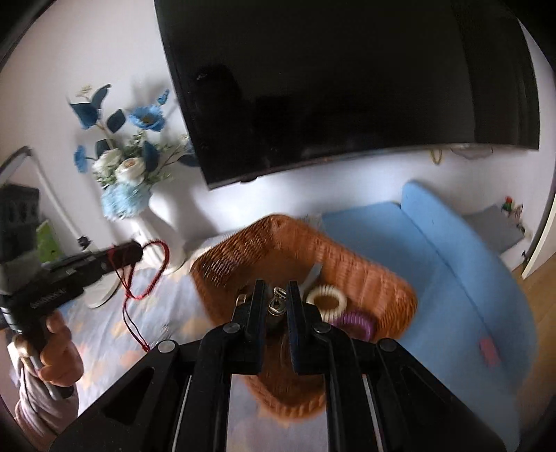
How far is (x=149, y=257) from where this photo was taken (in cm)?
38.1

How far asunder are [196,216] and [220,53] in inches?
13.58

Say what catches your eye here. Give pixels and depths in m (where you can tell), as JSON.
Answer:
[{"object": "basket", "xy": [365, 267], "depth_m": 0.249}, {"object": "red cord", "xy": [152, 278]}, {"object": "blue cushion", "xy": [468, 278]}, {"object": "purple coiled band", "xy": [354, 321]}, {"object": "cream ring bracelet", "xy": [326, 300]}]

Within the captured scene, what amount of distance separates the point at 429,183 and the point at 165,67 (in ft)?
2.082

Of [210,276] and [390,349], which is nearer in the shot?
[390,349]

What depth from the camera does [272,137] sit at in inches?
10.83

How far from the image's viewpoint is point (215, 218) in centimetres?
46.9

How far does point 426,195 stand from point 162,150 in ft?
1.618

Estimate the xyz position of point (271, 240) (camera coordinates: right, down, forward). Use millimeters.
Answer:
(-10, 16, 391)

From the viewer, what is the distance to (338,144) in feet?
0.918

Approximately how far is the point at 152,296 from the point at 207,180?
270 millimetres

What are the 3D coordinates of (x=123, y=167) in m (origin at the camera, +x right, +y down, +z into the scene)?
(-0.253, -0.106, 0.276)

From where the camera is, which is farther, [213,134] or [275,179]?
[275,179]

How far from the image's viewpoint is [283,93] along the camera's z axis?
9.42 inches

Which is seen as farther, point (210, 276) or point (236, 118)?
point (210, 276)

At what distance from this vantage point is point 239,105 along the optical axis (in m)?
0.248

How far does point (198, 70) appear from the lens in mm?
214

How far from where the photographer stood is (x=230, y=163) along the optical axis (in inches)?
11.66
